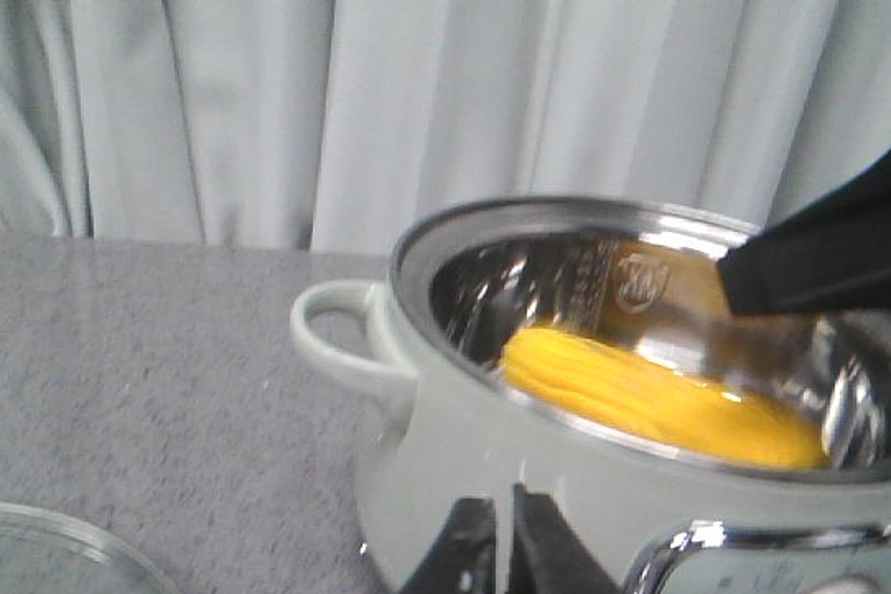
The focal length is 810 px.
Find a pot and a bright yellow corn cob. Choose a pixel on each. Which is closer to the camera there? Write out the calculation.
Pot: at (794, 580), depth: about 24.6 cm
Bright yellow corn cob: at (587, 377), depth: about 37.2 cm
Compare the depths: 24.6 < 37.2
Answer: pot
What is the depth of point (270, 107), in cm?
60.3
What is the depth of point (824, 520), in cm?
24.4
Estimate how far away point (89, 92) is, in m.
0.564
